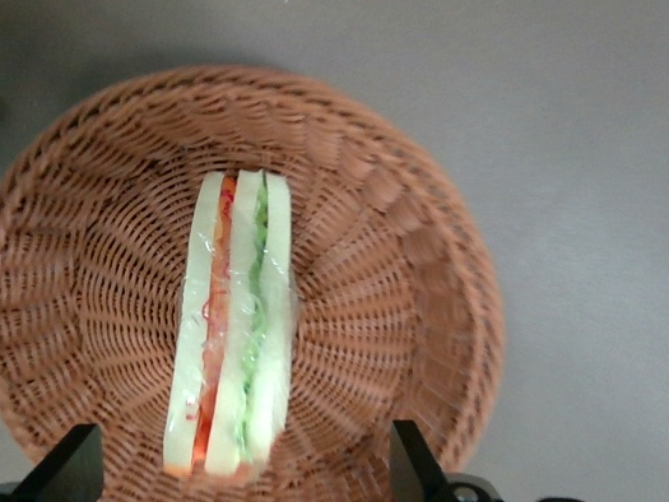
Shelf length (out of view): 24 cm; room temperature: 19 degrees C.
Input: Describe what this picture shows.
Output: A wrapped sandwich with white bread and red and green fillings lies in a round brown wicker basket on a grey surface, with dark gripper fingers at the bottom edge.
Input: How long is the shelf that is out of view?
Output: The shelf is 24 cm long.
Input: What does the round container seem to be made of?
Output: It seems to be made of woven wicker.
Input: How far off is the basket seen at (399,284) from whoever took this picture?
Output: 29.6 cm
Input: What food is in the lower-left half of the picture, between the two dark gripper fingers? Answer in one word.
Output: Sandwich
